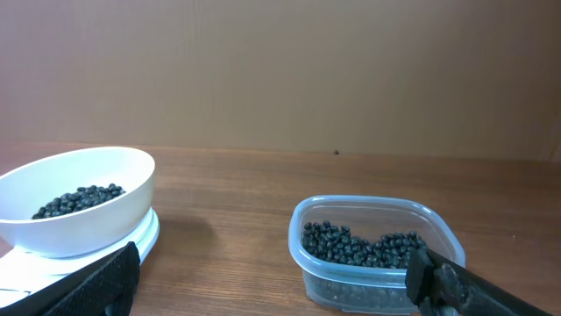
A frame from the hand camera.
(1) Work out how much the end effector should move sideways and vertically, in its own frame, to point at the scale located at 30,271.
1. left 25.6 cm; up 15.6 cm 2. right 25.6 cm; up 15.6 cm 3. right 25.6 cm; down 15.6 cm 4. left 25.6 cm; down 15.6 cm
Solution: 4.
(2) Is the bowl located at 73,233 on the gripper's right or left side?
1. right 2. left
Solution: 2.
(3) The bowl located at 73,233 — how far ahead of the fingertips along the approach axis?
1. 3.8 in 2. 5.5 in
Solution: 2.
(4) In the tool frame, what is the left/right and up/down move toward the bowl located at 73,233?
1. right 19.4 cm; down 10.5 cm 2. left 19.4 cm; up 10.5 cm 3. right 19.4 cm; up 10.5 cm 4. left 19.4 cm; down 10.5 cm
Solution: 4.
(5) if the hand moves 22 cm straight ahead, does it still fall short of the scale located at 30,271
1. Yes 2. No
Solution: 2.
